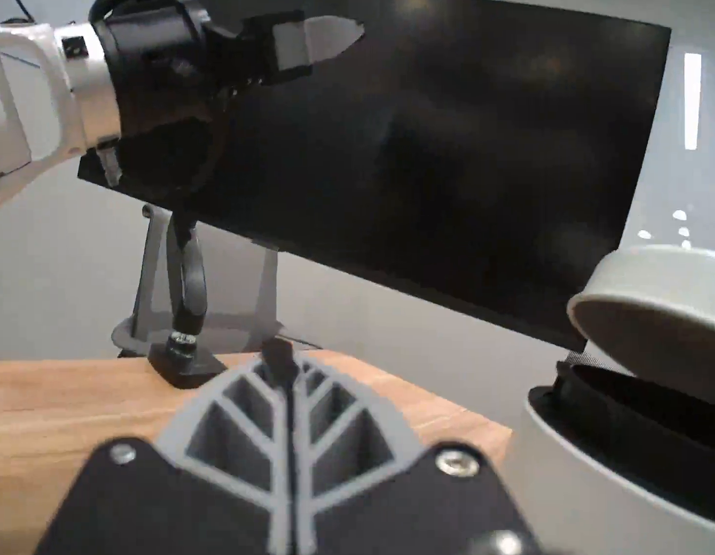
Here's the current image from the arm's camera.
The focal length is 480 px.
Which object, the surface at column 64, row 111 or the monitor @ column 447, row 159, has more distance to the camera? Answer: Comparing the monitor @ column 447, row 159 and the surface at column 64, row 111, the more distant object is the monitor @ column 447, row 159.
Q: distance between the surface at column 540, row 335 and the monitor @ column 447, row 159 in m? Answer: Straight-line distance, the surface at column 540, row 335 to the monitor @ column 447, row 159: 0.222 meters.
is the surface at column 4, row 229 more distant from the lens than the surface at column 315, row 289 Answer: no
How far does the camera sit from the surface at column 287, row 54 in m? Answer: In camera coordinates, the surface at column 287, row 54 has a depth of 0.260 meters.
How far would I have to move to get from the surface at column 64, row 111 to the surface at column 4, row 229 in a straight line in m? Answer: Straight-line distance, the surface at column 64, row 111 to the surface at column 4, row 229: 1.605 meters.
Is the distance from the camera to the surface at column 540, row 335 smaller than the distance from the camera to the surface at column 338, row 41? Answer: no
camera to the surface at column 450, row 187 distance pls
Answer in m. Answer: Relative to the camera, the surface at column 450, row 187 sits at a depth of 0.559 meters.
